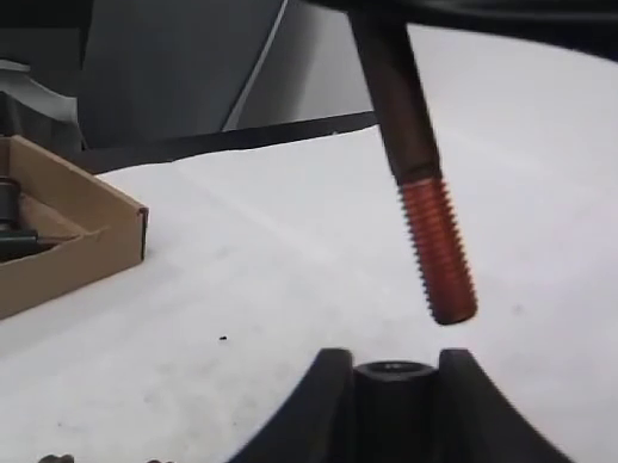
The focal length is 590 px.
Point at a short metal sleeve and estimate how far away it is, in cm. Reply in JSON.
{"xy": [394, 446], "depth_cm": 10.3}
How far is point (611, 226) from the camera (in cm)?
62.1
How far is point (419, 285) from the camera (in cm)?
44.5
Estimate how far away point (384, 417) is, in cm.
10.4
